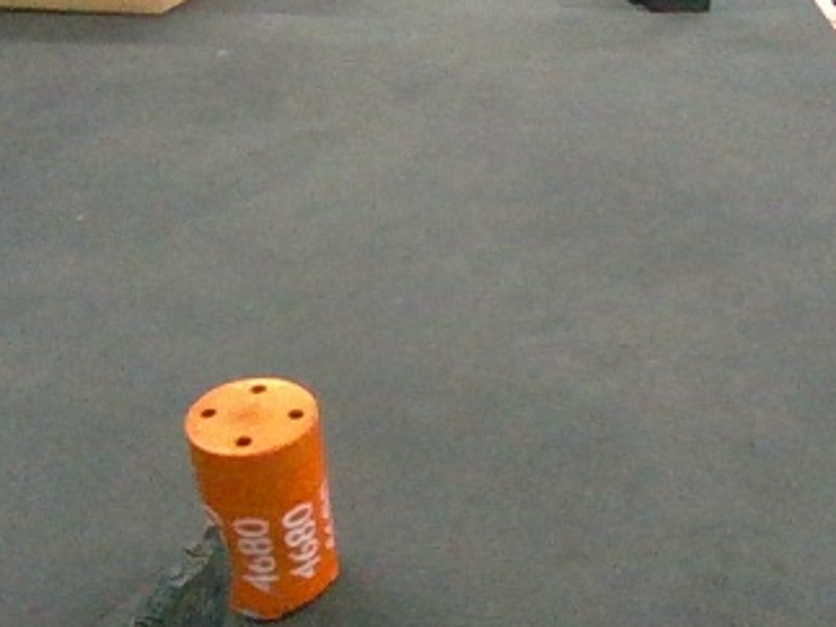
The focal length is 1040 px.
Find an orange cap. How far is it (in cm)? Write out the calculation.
Location: (257, 436)
Edge pixels: (243, 382), (294, 610)
Size in pixels = sqrt((294 - 243)^2 + (610 - 382)^2) = 234 px
Physical size: about 8.6 cm
Distance = focal length * physical size / size in pixels = 1040 * 8.6 / 234 = 38.2 cm
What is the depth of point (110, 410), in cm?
50.1
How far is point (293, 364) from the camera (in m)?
0.541
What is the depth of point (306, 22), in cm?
114.6
